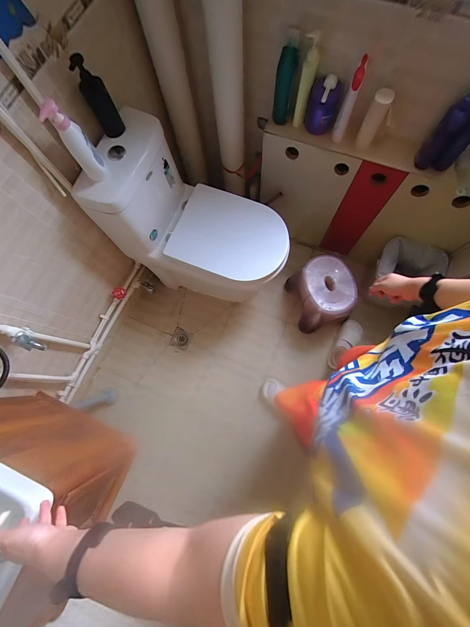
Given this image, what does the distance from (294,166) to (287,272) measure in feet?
1.647

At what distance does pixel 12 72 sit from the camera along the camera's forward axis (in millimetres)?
545

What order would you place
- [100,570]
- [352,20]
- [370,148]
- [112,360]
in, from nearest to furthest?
[100,570], [352,20], [370,148], [112,360]

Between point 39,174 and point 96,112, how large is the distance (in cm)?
22.4

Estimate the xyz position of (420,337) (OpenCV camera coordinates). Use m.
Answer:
(0.225, 0.029, 0.318)

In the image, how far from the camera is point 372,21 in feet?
2.074

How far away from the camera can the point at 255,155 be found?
1.093 metres

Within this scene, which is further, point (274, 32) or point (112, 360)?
point (112, 360)

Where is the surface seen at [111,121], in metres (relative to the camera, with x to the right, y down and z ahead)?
(-0.342, -0.531, 0.727)

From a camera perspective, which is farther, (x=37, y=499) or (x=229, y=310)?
(x=229, y=310)

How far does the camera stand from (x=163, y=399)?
1.240m

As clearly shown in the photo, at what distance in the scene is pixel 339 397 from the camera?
0.329 metres

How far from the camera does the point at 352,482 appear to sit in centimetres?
20.3

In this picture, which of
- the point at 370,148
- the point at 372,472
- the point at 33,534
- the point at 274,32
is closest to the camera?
the point at 372,472

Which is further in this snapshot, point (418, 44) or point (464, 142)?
point (464, 142)

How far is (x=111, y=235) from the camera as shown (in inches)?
37.38

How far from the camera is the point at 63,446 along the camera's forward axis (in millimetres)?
756

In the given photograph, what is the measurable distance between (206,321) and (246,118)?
2.809 ft

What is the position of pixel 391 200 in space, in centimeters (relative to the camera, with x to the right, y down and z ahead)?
(58.0, -41.8, 97.1)

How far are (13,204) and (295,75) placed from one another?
865 mm

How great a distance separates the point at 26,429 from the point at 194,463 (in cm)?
72.1

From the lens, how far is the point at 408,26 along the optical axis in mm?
637

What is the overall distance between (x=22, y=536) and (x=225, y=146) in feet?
4.098
